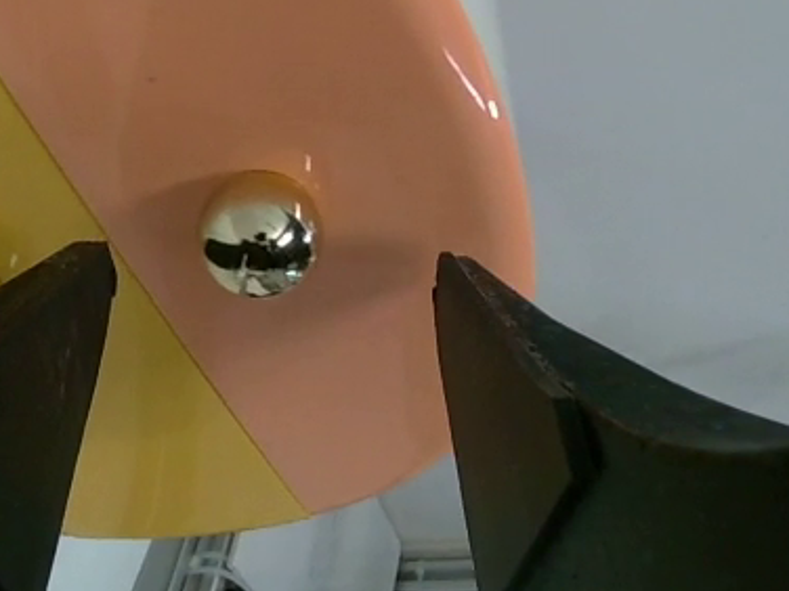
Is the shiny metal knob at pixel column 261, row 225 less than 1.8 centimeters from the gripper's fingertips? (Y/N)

Y.

